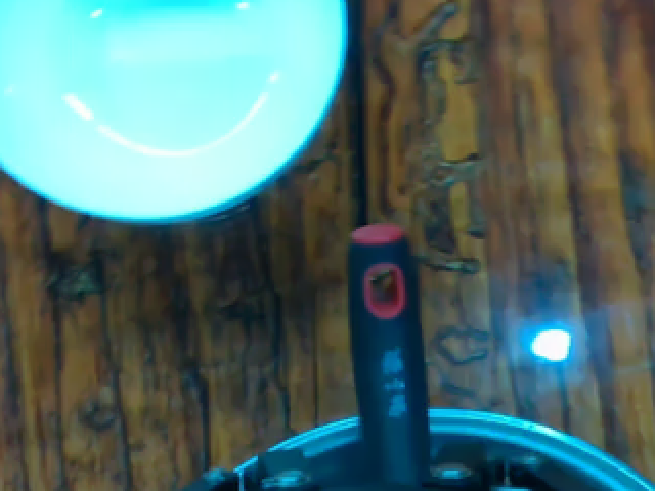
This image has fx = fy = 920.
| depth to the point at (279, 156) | 37 cm. |
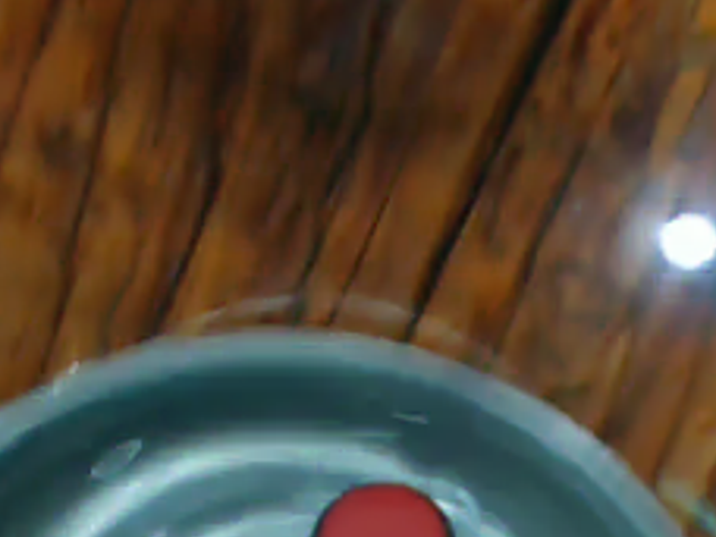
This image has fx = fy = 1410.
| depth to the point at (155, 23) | 43 cm. |
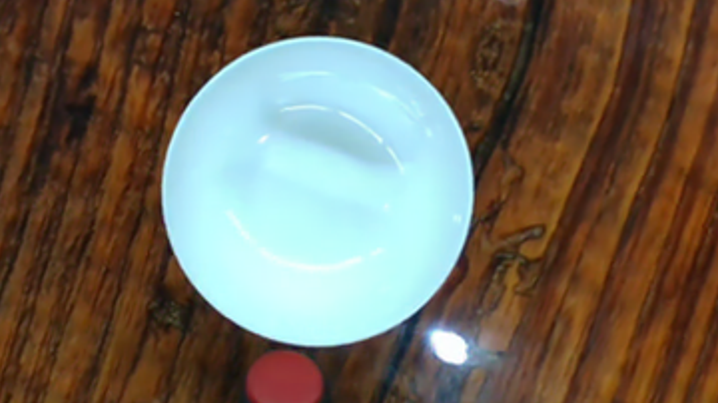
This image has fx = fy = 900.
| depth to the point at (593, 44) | 54 cm. |
